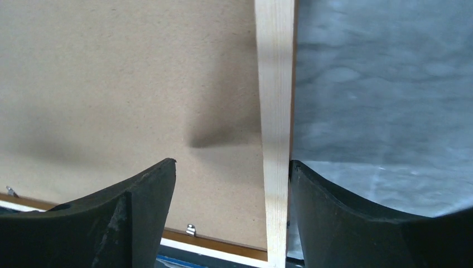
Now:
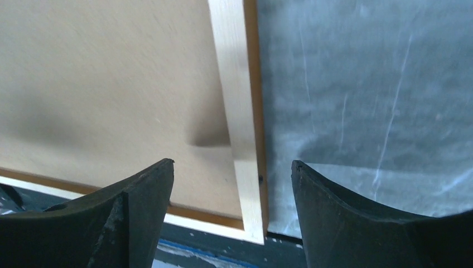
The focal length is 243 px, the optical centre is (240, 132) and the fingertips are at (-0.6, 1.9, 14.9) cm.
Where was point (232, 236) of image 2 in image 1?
[256, 265]
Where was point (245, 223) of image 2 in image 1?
[268, 252]
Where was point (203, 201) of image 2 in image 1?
[228, 233]
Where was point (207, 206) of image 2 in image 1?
[232, 238]
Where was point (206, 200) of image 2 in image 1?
[231, 232]
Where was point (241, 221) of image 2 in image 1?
[265, 252]
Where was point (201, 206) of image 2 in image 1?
[226, 238]
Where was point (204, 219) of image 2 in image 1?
[230, 251]
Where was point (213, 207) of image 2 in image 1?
[238, 239]
